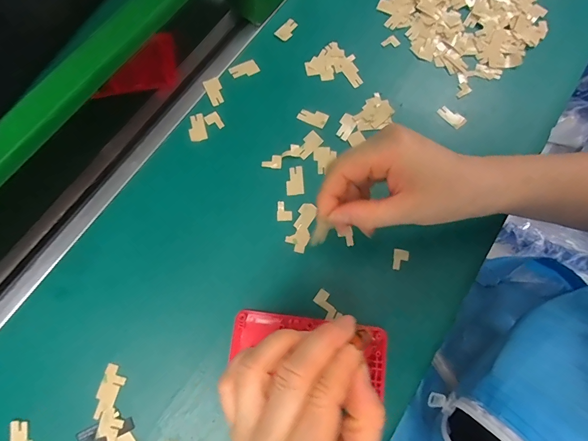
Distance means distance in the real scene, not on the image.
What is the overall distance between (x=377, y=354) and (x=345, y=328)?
0.371 feet

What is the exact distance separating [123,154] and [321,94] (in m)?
0.197

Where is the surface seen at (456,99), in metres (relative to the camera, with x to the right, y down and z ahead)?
(0.164, -0.123, 0.363)

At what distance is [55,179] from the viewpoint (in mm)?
374

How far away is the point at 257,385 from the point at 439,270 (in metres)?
0.203

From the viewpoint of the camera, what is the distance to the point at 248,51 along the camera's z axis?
36.3 centimetres

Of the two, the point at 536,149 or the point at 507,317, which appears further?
the point at 536,149

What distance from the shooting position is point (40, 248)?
0.305 metres

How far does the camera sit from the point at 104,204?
312mm

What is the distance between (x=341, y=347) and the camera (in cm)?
18.2

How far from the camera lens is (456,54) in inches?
14.63

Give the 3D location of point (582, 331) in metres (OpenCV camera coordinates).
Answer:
(0.181, 0.070, 0.224)

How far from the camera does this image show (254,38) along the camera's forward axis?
14.36 inches

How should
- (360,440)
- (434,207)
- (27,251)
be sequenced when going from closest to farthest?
(360,440) < (434,207) < (27,251)

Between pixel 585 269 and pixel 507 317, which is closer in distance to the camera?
pixel 507 317

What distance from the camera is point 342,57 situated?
1.202 feet

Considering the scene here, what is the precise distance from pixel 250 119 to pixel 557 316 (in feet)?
0.959

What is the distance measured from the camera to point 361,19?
0.381 meters

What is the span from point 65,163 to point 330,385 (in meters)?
0.355

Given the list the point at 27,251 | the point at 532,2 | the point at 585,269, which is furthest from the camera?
the point at 585,269

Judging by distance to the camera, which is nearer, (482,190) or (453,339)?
(482,190)

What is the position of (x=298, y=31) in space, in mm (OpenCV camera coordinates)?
(5, -197, 373)

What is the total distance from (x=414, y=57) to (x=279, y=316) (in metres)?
0.295
